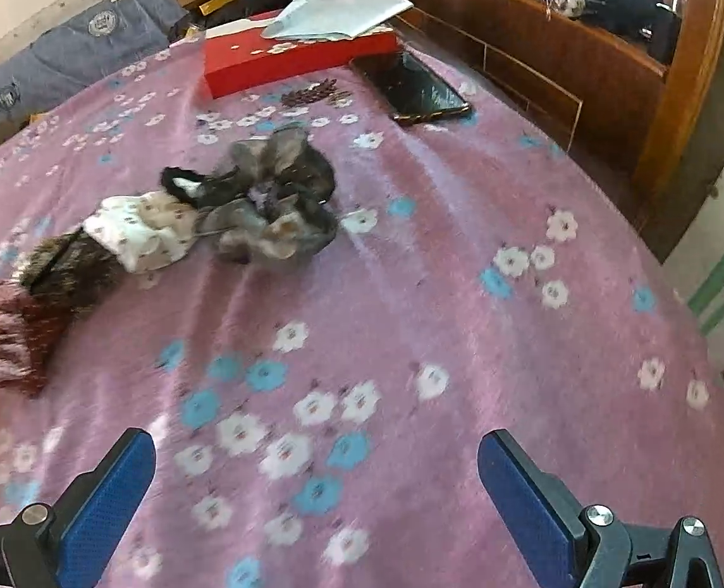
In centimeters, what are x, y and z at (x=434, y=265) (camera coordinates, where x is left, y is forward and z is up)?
(-4.6, 24.1, 1.8)

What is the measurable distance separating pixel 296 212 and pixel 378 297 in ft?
0.226

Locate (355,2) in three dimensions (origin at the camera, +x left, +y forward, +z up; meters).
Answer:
(-0.005, 0.461, 0.435)

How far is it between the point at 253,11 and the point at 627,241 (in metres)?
1.236

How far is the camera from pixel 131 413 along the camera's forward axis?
196mm

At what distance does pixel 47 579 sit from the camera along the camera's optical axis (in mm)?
35

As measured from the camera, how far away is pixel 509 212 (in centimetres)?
26.1

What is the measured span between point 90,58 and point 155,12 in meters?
0.329

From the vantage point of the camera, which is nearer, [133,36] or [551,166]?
[551,166]

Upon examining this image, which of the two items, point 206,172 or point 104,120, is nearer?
point 206,172

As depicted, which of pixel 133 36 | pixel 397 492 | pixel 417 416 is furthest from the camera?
pixel 133 36

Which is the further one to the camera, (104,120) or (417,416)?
(104,120)

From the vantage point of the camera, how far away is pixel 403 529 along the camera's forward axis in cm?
15.9

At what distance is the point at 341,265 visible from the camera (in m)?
0.246

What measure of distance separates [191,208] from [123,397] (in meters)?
0.139

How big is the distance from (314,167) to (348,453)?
17.0cm

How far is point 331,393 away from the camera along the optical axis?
0.200 m

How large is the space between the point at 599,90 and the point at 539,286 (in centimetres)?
33.1

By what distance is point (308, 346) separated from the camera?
216 mm

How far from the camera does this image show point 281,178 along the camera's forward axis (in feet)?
0.765

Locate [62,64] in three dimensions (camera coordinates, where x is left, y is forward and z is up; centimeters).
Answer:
(119.8, 104.0, 100.4)

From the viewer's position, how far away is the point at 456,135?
1.027 feet

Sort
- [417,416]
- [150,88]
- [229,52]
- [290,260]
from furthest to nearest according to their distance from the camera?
1. [150,88]
2. [229,52]
3. [290,260]
4. [417,416]
